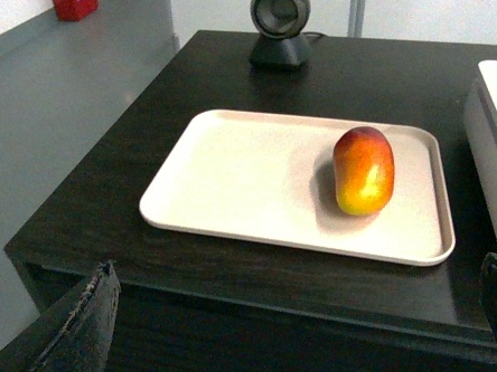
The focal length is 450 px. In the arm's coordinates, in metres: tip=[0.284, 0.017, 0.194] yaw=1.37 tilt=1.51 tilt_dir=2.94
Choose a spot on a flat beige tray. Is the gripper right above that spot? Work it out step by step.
Flat beige tray: pixel (246, 181)
Going straight down, the gripper lands: below the image
Offset right in the image ≈ -0.019 m
Offset up in the image ≈ 0.334 m
Image right, in the arm's axes = (cos(yaw), sin(yaw)) = (cos(1.37), sin(1.37)) = (0.199, 0.980)
Image up, in the arm's axes = (-sin(yaw), cos(yaw)) = (-0.980, 0.199)
Move = offset right · image right + offset up · image up = -0.019 · (0.199, 0.980) + 0.334 · (-0.980, 0.199) = (-0.331, 0.048) m
Goal = tip + move = (0.284, 0.017) + (-0.331, 0.048) = (-0.047, 0.065) m
Length of the move = √((-0.331)² + 0.048²) = 0.334 m
Lined up (within 0.02 m)? 0.334 ≥ 0.02, so no
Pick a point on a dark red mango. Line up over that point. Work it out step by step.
Dark red mango: pixel (364, 171)
Going straight down, the gripper lands: below the image
Offset right in the image ≈ 0.092 m
Offset up in the image ≈ 0.278 m
Image right, in the arm's axes = (cos(yaw), sin(yaw)) = (cos(1.37), sin(1.37)) = (0.199, 0.980)
Image up, in the arm's axes = (-sin(yaw), cos(yaw)) = (-0.980, 0.199)
Move = offset right · image right + offset up · image up = 0.092 · (0.199, 0.980) + 0.278 · (-0.980, 0.199) = (-0.254, 0.145) m
Goal = tip + move = (0.284, 0.017) + (-0.254, 0.145) = (0.030, 0.162) m
Length of the move = √((-0.254)² + 0.145²) = 0.292 m
Already lined up (within 0.02 m)? 0.292 ≥ 0.02, so no
